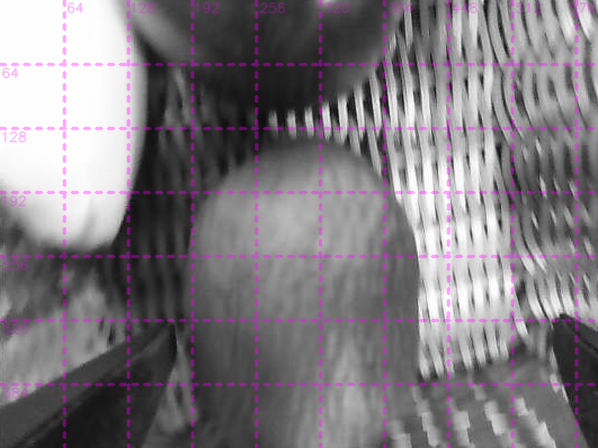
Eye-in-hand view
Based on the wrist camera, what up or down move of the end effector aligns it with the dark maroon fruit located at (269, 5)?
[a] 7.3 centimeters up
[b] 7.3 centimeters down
a
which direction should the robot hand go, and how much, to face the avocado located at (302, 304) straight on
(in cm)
1.5 centimeters to the left, 1.4 centimeters up
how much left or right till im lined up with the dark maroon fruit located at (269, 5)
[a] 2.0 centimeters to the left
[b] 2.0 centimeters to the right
a
